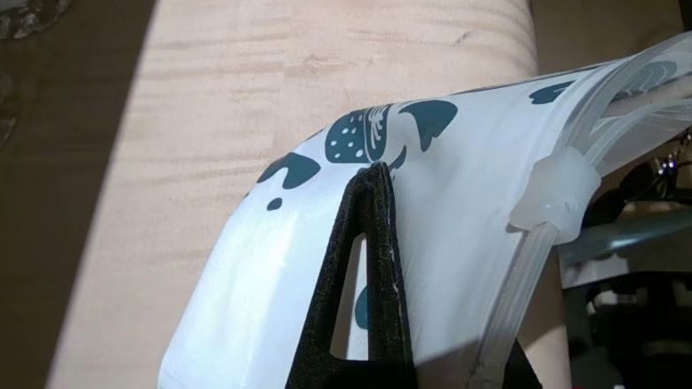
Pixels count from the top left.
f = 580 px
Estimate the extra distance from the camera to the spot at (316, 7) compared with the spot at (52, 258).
5.5 cm
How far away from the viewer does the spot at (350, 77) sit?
28.7 cm
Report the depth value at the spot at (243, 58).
29.9 cm
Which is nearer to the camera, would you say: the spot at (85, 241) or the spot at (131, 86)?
the spot at (85, 241)
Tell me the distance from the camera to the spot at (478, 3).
30.4 cm
